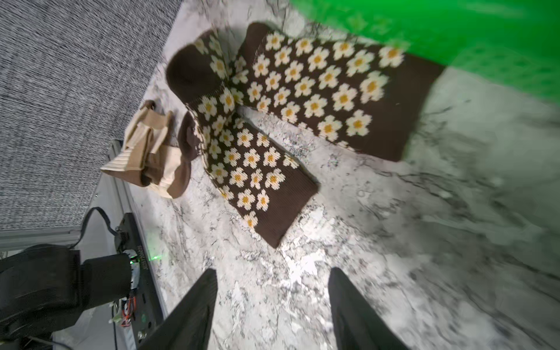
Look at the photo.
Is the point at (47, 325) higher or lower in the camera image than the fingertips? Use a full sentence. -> In the camera image, the point at (47, 325) appears lower than the fingertips.
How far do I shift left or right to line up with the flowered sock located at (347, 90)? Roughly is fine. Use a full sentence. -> The side-to-side move that centers the gripper on the flowered sock located at (347, 90) is 6 centimeters to the right.
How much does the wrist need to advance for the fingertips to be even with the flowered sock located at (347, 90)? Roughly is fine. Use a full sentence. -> The axial distance from the jaws to the flowered sock located at (347, 90) is 11 centimeters.
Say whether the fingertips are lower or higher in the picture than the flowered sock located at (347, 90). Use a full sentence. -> In the picture, the fingertips appear lower than the flowered sock located at (347, 90).
